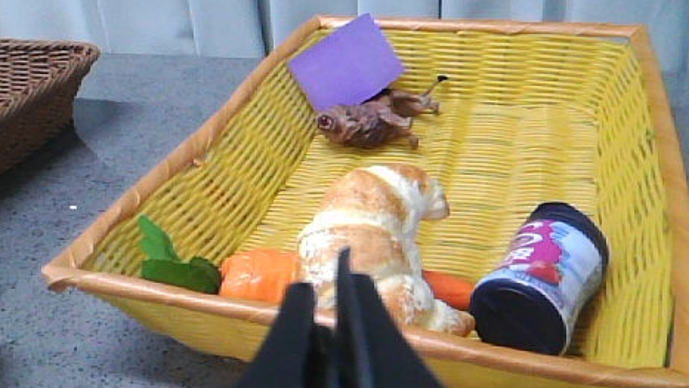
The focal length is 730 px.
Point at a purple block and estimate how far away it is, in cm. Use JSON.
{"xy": [354, 62], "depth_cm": 56.7}
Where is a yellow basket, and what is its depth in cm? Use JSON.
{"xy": [556, 111], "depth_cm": 59.4}
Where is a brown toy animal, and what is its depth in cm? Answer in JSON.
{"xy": [370, 123], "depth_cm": 54.3}
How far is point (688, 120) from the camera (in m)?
0.61
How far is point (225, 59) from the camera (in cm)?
82.0
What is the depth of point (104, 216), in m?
0.39
